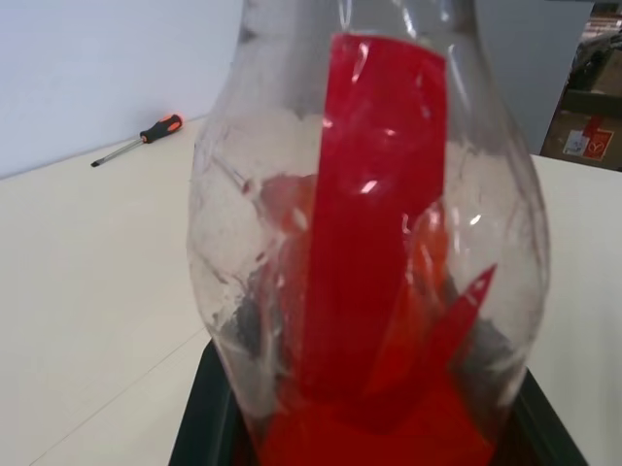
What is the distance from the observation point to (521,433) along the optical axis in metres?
0.062

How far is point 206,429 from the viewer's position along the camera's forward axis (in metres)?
0.059

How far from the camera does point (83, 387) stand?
0.252m

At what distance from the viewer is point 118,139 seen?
2.044 feet

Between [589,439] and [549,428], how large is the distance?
0.210 m

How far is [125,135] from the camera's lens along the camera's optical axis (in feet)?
2.077

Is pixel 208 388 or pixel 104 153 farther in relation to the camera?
pixel 104 153

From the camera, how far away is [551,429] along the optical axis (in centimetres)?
6.4

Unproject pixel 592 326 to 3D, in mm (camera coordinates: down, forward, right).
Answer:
(69, 283, 212)

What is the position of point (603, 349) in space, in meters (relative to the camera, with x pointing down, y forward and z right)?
(0.082, 0.265, 0.207)

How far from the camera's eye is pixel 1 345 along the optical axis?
0.924ft

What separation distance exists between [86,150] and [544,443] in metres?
0.670

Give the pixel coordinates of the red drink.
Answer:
(389, 442)

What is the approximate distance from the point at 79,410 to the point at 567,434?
0.876ft

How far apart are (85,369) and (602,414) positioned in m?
0.336

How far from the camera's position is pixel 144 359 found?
0.885ft

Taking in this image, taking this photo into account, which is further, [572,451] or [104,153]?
[104,153]
